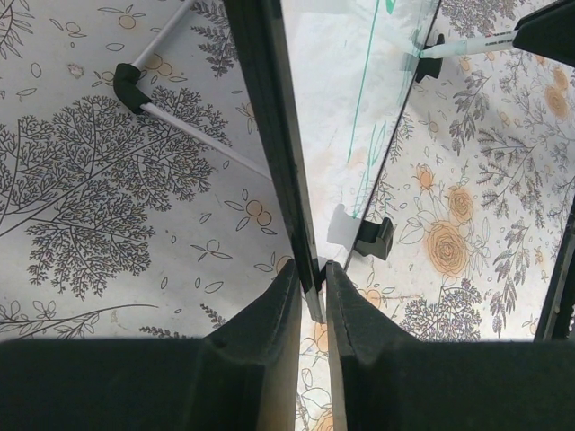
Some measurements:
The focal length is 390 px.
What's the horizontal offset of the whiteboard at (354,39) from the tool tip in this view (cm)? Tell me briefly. I'd say 1.0 cm right.
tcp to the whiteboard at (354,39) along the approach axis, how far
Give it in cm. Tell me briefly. Approximately 1.0 cm.
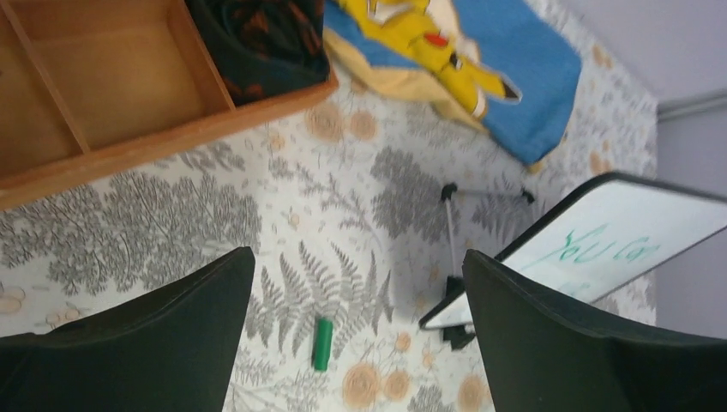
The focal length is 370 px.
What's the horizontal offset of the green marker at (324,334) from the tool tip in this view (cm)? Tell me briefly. I'd say 3.1 cm left.
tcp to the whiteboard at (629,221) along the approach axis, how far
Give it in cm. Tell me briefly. Approximately 9.1 cm.
